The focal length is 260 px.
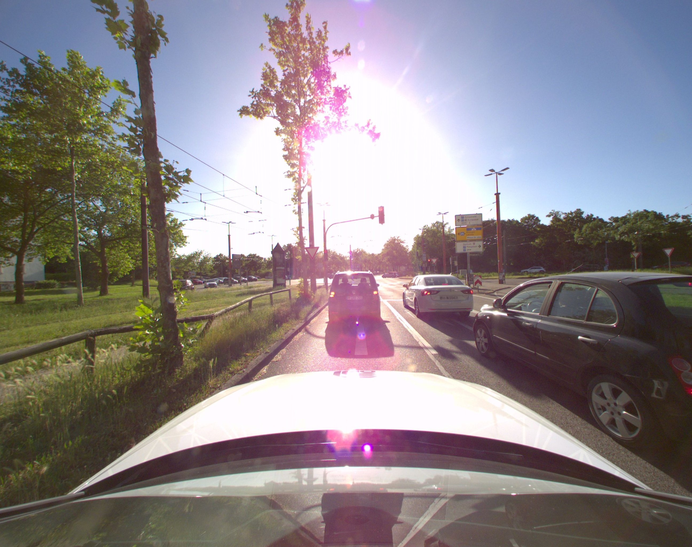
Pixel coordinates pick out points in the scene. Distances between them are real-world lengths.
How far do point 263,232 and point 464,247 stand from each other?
17.3 metres

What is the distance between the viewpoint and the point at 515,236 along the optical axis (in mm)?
60298

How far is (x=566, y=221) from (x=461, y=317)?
72.0 m

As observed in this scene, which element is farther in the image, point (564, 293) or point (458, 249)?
point (458, 249)

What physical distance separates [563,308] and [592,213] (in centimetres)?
7494

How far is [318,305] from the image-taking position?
37.2 ft

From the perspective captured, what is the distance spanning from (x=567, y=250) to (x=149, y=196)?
75406 mm

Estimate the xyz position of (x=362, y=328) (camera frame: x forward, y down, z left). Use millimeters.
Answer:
(7315, 1566, -329)

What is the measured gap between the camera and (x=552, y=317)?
10.4 feet

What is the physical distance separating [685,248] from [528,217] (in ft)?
88.8

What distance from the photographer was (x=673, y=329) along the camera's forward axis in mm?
2114

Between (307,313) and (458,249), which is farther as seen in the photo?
(458,249)

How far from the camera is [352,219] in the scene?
17.7 m

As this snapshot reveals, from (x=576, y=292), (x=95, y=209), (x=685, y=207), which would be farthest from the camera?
(x=685, y=207)

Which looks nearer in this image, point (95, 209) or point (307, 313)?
point (307, 313)

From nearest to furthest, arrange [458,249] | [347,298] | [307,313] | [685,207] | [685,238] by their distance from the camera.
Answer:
[347,298], [307,313], [458,249], [685,207], [685,238]

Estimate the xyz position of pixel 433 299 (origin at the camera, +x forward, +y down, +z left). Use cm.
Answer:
(823, 85, -263)

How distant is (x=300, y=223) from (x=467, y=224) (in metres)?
15.8

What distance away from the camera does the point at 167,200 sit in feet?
12.4

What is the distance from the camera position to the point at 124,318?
9.05m

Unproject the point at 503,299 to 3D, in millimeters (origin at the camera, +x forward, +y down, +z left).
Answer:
(4295, 442, -2530)

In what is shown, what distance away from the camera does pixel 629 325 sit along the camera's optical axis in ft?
7.57

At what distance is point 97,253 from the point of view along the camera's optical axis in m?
26.7
